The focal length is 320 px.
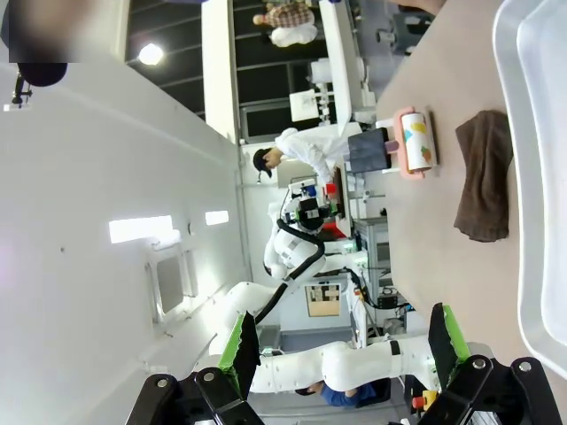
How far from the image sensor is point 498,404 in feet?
0.218

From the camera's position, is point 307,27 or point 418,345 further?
point 307,27

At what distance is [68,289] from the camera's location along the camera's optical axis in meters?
1.721

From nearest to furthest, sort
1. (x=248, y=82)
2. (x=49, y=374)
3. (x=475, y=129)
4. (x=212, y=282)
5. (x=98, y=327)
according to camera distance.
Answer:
(x=475, y=129), (x=49, y=374), (x=98, y=327), (x=212, y=282), (x=248, y=82)

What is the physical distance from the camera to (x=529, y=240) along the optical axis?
0.258 m

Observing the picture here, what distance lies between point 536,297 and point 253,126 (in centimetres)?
600.8

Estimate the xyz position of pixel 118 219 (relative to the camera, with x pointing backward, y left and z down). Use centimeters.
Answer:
(-234.1, 126.7, -2.6)

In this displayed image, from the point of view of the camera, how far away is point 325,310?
3.205m

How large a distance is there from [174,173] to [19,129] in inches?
81.72

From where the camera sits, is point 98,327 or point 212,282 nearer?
point 98,327

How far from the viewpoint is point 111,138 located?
2.307 meters

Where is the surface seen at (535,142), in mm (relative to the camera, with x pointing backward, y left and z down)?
(-246, -259, -81)

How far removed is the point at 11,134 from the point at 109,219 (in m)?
1.047

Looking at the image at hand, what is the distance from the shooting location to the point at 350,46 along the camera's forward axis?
1.740 metres

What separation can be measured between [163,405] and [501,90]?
0.419 m

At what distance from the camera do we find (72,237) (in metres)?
1.818

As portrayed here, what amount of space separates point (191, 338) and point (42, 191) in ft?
7.395

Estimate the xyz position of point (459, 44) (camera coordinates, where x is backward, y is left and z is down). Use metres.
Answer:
(-0.364, -0.259, -0.255)

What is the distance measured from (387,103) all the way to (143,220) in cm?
243.5

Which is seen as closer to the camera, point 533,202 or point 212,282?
point 533,202

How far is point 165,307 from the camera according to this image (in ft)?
9.319

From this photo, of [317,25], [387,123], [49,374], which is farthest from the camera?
[317,25]

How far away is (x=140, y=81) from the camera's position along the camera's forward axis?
2755mm
